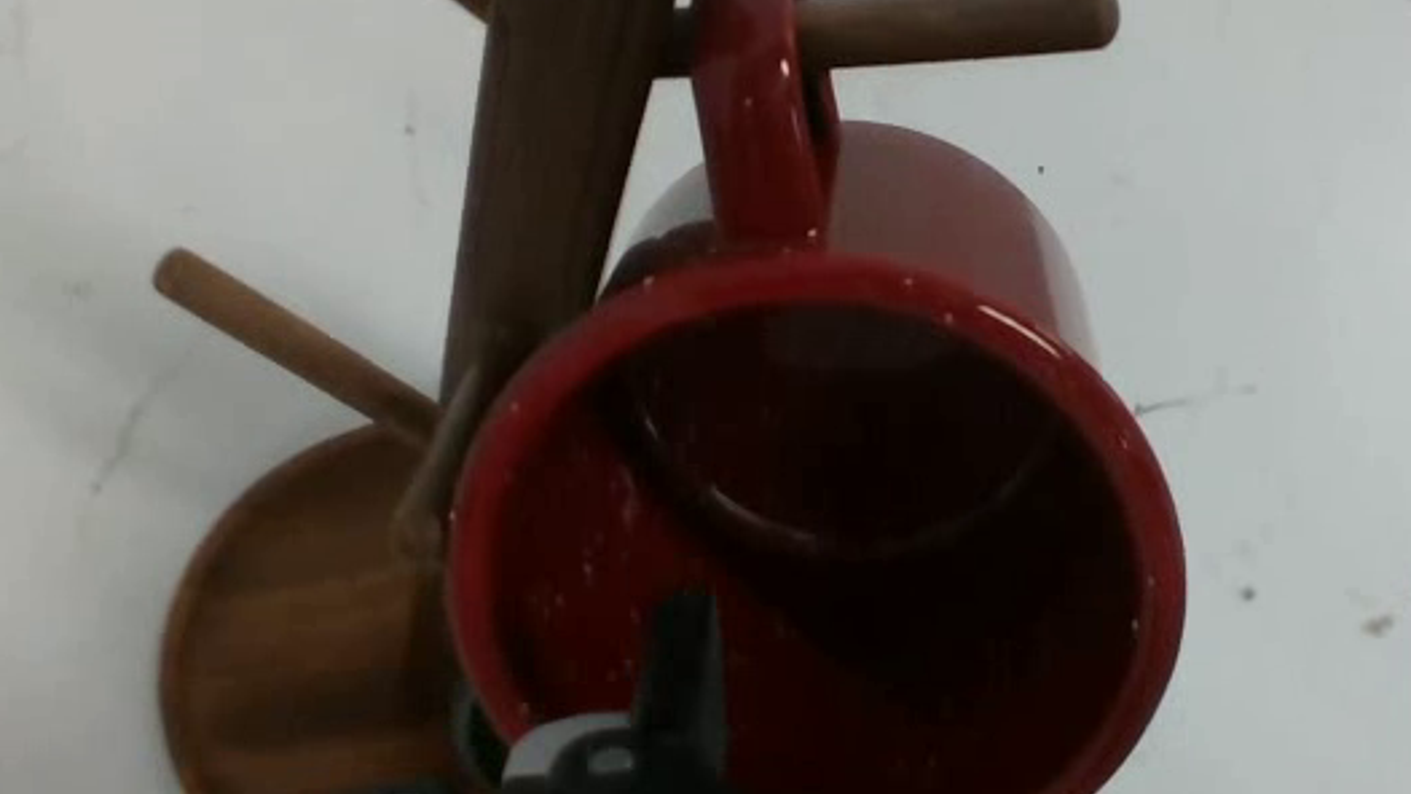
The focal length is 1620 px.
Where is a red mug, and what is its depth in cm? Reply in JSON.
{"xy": [822, 411], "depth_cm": 28.0}
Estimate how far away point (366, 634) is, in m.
0.43
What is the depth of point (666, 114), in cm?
55.2
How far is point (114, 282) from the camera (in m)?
0.47
